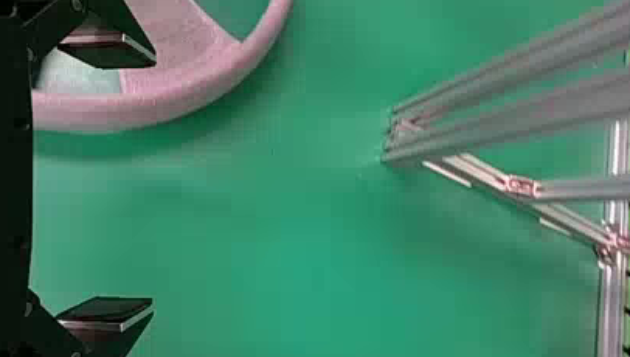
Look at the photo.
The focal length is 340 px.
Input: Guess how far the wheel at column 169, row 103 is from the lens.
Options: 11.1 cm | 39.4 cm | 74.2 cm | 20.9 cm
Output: 20.9 cm
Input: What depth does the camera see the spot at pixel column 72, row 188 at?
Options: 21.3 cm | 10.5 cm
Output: 21.3 cm
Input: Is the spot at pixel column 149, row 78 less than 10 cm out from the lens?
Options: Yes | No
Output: No
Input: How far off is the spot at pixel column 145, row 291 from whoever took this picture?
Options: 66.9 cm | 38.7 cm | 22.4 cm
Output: 22.4 cm
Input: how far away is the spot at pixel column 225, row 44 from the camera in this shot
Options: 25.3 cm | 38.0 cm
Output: 25.3 cm
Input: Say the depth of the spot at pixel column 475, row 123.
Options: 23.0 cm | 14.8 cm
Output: 23.0 cm
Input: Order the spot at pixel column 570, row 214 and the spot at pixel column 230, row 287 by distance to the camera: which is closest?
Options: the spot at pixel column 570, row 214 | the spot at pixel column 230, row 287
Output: the spot at pixel column 230, row 287
